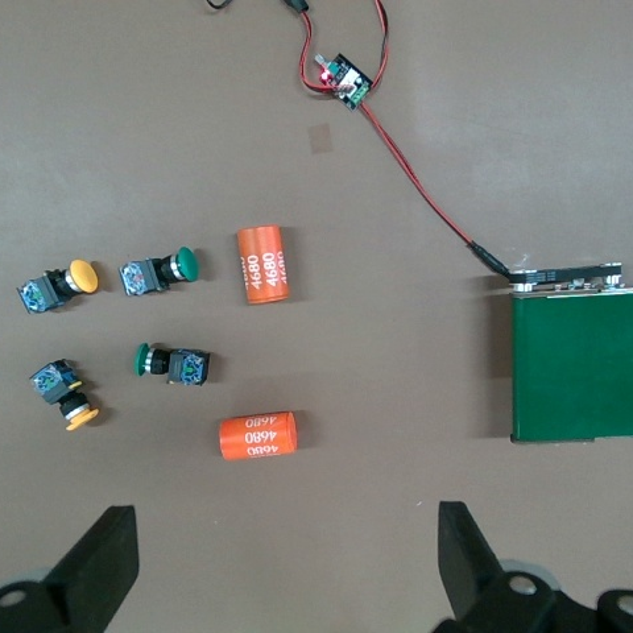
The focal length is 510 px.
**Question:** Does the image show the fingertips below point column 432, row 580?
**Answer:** No.

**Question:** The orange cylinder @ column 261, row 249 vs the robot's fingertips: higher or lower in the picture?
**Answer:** In the picture, the orange cylinder @ column 261, row 249 appears higher than the robot's fingertips.

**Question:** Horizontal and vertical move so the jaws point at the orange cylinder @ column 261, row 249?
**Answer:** To aim the arm at the orange cylinder @ column 261, row 249, jog it 5.5 cm to the left and 10.5 cm up.

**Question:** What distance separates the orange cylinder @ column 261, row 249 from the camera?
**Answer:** As far as I can tell, the orange cylinder @ column 261, row 249 is 54.0 cm from the camera.

